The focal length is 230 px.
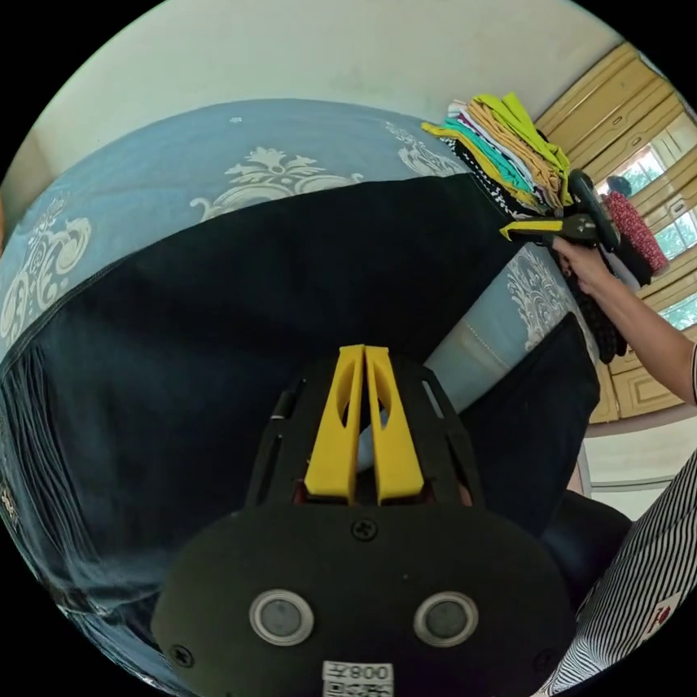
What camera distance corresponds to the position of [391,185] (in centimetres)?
27.0

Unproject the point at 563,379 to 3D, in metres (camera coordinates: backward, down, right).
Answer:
(-0.259, 0.046, 0.339)

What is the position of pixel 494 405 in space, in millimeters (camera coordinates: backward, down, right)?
(-205, 59, 153)

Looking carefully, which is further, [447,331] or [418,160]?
[418,160]

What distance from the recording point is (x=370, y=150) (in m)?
0.300

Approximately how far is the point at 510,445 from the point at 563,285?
479 mm

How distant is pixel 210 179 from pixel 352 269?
20.6cm

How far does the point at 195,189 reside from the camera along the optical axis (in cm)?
18.7

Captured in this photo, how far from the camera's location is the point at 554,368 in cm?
25.8

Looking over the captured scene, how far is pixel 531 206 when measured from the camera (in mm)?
388

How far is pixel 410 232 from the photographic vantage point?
0.247 meters

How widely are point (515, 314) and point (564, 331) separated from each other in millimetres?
163

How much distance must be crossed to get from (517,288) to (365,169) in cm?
29.6

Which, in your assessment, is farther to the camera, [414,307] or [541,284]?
[541,284]

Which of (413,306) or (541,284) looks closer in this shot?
(413,306)

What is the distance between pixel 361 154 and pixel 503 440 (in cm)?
44.1

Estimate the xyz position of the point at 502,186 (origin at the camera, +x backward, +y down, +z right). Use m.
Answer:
(-0.376, -0.384, 0.349)

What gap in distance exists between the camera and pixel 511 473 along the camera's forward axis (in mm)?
184

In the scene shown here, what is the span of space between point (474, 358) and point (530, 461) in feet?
0.482

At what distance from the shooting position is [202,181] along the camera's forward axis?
0.630ft

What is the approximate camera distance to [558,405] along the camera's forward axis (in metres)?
0.238
